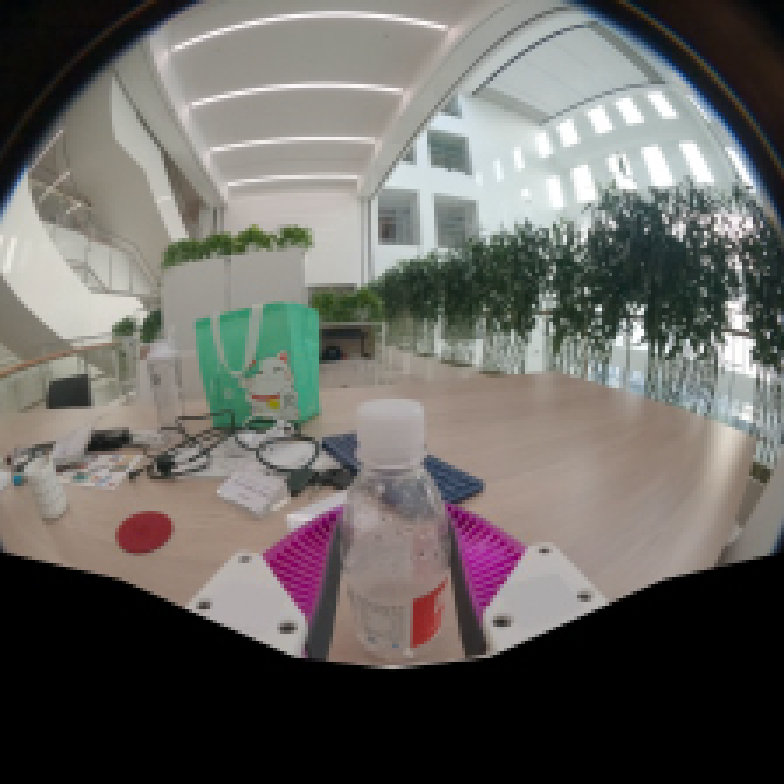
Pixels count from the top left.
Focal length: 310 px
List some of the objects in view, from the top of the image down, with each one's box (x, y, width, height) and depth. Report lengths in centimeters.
green potted plant: [476, 220, 74, 154]; 240.7 cm
green potted plant: [234, 224, 42, 32]; 251.2 cm
green potted plant: [276, 224, 39, 28]; 263.0 cm
green potted plant: [203, 231, 31, 28]; 239.0 cm
green potted plant: [161, 238, 42, 32]; 225.4 cm
green potted plant: [441, 238, 45, 130]; 319.5 cm
green potted plant: [402, 252, 39, 105]; 397.8 cm
green tote bag: [196, 301, 122, 126]; 56.2 cm
green potted plant: [140, 308, 21, 52]; 240.4 cm
small white bottle: [147, 340, 35, 87]; 50.7 cm
black cable: [130, 410, 108, 70]; 36.3 cm
blue keyboard: [322, 434, 161, 70]; 37.0 cm

